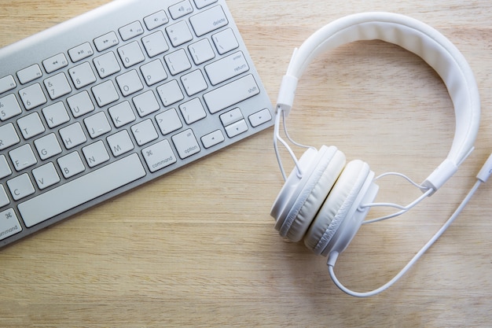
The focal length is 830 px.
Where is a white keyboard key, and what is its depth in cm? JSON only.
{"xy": [81, 190], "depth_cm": 59.0}
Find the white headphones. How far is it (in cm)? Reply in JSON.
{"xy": [353, 185], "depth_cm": 54.5}
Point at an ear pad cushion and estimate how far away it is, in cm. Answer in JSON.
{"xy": [336, 205], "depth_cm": 54.8}
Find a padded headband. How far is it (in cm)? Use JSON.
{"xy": [413, 44], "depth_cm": 59.7}
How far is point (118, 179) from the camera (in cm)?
59.1
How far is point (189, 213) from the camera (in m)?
0.604
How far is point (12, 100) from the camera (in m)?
0.591
